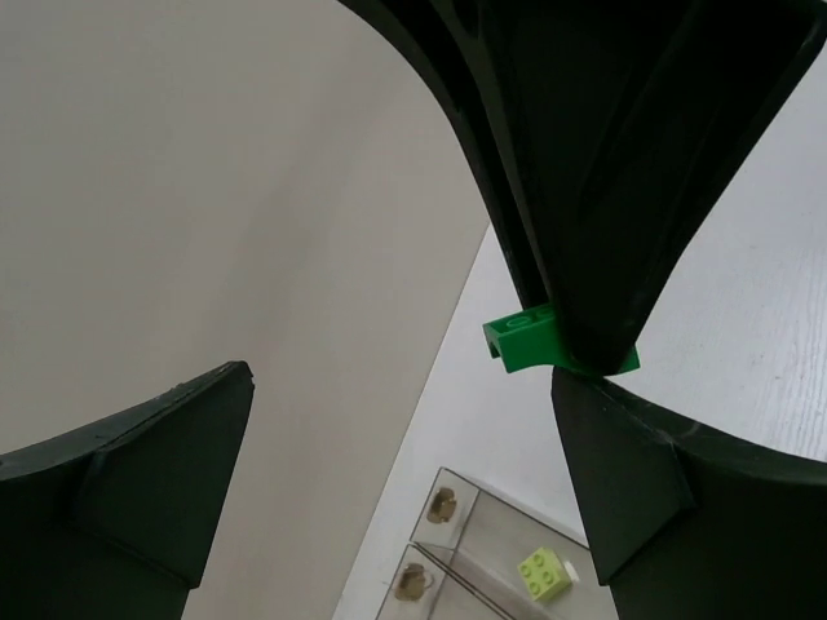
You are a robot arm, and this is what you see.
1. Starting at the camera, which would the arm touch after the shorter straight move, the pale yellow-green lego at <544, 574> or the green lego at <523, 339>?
the green lego
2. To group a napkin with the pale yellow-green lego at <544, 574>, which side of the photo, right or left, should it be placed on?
right
